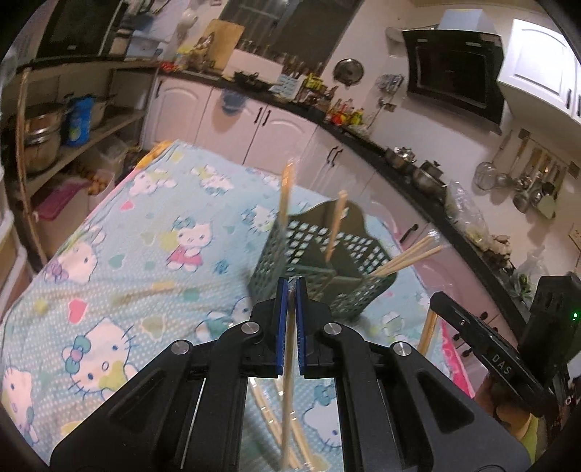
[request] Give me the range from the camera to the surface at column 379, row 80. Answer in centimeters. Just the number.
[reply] 172.5
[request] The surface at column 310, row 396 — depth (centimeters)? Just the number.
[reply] 21.1
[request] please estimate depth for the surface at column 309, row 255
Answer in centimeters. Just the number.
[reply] 29.5
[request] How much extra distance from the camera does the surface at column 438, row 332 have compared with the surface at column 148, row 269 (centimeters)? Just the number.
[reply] 14.3
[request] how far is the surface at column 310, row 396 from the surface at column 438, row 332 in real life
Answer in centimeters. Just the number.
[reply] 36.7
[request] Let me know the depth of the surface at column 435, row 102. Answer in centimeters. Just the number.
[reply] 111.1
